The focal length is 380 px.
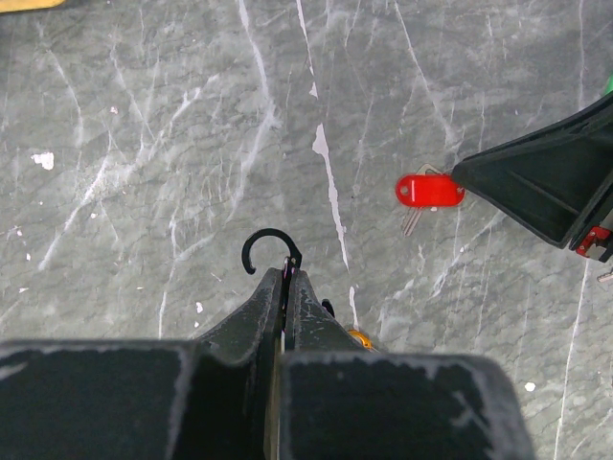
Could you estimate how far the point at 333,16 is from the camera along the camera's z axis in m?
0.263

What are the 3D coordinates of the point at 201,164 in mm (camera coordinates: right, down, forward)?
(-69, -45, 248)

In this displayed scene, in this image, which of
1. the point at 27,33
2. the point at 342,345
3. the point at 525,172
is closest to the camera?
the point at 342,345

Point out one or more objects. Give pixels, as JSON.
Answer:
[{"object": "thin black hook-shaped keyring", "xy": [271, 233]}]

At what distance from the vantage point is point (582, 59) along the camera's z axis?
28.3 cm

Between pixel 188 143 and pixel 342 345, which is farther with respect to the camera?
pixel 188 143

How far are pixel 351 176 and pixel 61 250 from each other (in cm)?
19.5

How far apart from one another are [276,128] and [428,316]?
0.547 feet

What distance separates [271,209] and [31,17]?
0.648ft

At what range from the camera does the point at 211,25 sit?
0.829ft

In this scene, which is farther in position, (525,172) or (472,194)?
(472,194)

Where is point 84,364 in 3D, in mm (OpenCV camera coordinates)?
(-20, 12, 33)

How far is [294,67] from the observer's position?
258 millimetres

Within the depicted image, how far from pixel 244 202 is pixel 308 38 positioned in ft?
0.404

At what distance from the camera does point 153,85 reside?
247 millimetres

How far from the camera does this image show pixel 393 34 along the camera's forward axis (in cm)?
26.7

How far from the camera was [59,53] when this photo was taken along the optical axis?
24.1 centimetres

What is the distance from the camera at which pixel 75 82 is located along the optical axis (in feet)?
0.791
